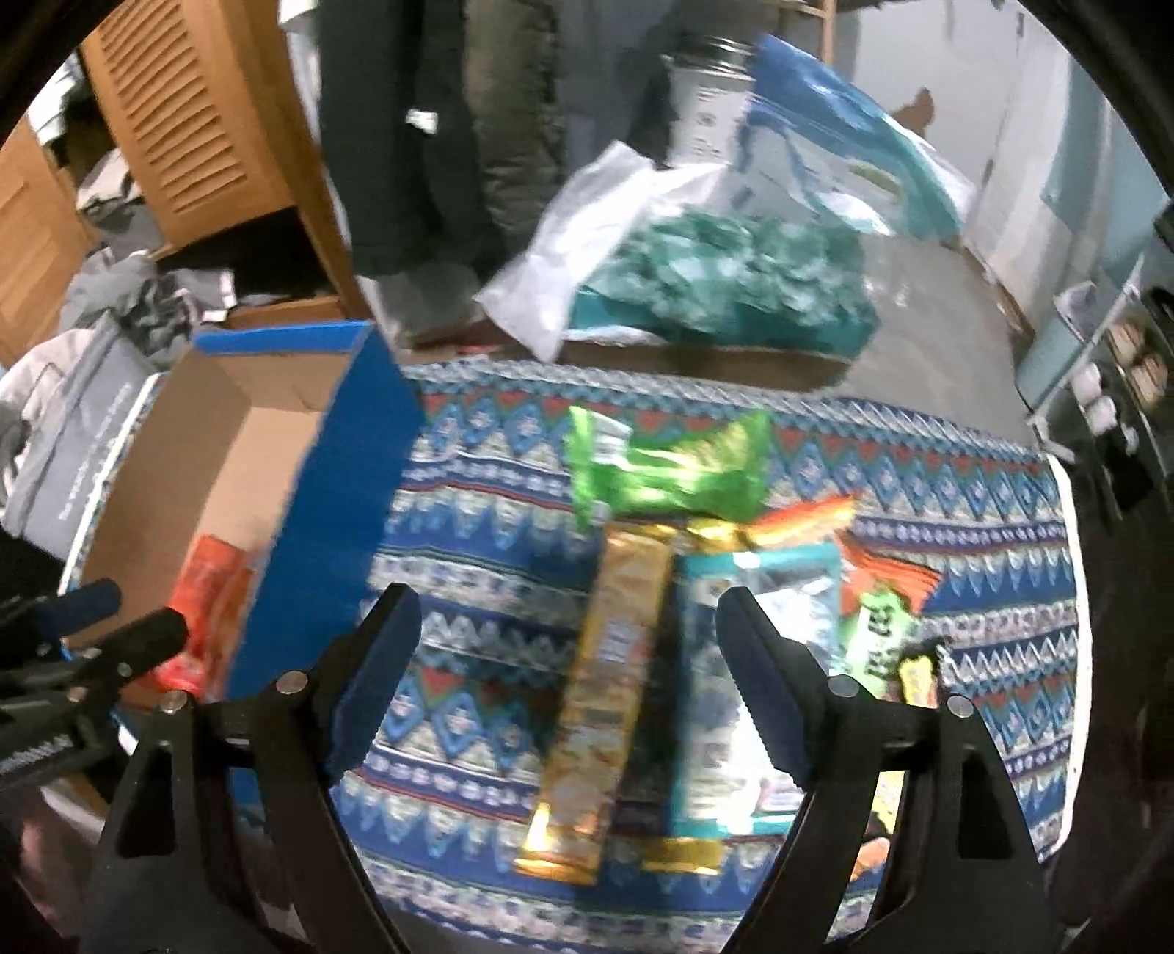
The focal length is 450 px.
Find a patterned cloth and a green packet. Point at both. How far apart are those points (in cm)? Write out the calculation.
Patterned cloth: pixel (954, 514), depth ≈ 27.4 cm
Green packet: pixel (668, 470), depth ≈ 26.2 cm
Gap across the image ≈ 26.5 cm
Depth gap = 27.4 − 26.2 = 1.2 cm
Total distance = √(gap across the image² + depth gap²) = √(26.5² + 1.2²) = 26.5 cm
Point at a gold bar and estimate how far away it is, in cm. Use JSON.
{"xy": [602, 704], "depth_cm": 22.0}
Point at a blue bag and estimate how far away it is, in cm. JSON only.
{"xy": [843, 153], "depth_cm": 26.6}
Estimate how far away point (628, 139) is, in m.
0.408
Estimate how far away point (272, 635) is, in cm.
18.7
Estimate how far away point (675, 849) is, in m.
0.178
